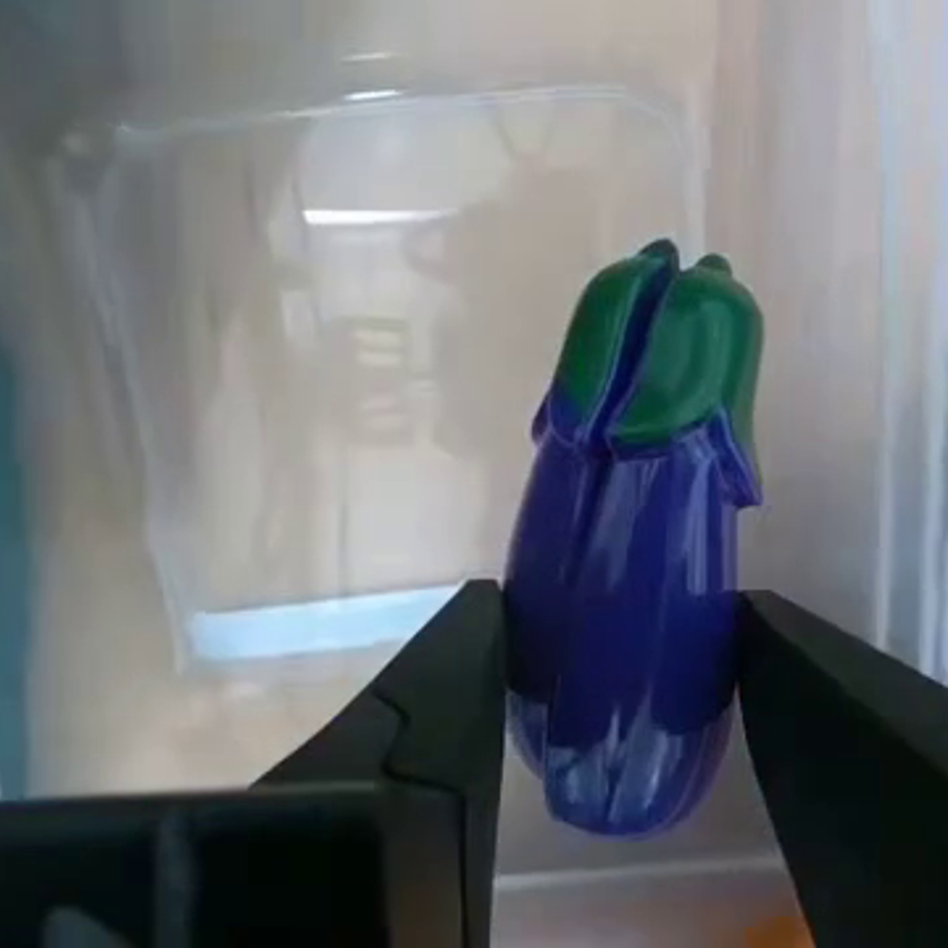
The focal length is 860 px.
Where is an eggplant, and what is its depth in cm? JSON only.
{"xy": [643, 470], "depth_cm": 9.3}
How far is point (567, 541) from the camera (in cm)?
9.7
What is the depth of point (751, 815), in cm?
15.3
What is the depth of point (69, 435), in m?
0.18
